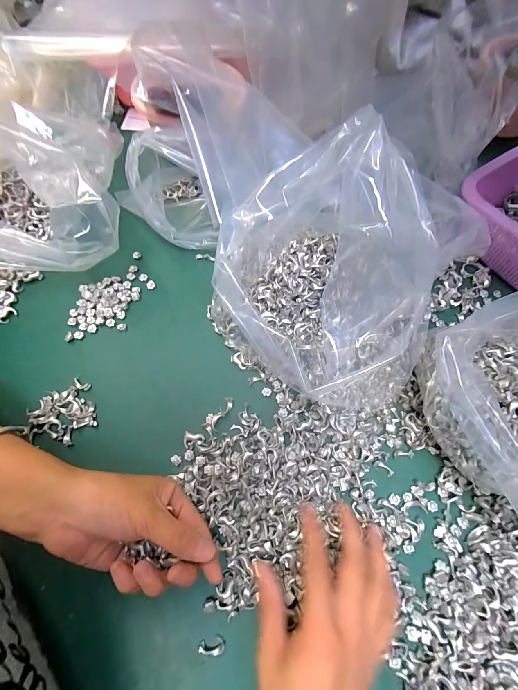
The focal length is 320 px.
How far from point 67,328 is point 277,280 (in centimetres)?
24.2

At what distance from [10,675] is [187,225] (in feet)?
1.36

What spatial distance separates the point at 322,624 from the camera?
203 mm

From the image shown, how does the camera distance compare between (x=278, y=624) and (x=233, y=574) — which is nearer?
(x=278, y=624)

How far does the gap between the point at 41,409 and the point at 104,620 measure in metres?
0.19

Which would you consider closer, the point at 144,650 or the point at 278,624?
the point at 278,624

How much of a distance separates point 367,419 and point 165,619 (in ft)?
0.79

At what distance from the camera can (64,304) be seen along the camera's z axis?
369mm

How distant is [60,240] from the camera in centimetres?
30.0

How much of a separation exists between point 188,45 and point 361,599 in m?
0.60

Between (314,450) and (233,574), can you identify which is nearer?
(233,574)

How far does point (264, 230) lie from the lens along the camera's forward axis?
311 mm

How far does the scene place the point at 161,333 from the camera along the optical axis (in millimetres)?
361

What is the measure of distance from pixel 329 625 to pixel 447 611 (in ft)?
0.41

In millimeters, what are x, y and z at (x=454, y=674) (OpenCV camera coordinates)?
(144, 243, 236)

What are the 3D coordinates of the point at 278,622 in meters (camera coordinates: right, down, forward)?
(0.014, 0.191, 0.220)

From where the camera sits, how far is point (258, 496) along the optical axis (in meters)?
0.29

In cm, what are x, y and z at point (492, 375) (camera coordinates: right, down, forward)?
(19.0, 2.5, 25.9)

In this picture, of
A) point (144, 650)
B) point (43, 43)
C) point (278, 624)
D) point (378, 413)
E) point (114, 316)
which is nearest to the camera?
point (278, 624)

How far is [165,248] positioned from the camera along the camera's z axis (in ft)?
1.36

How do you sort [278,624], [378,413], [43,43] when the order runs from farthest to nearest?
1. [43,43]
2. [378,413]
3. [278,624]

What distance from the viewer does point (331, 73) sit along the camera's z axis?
0.42 metres

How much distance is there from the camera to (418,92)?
37.5cm
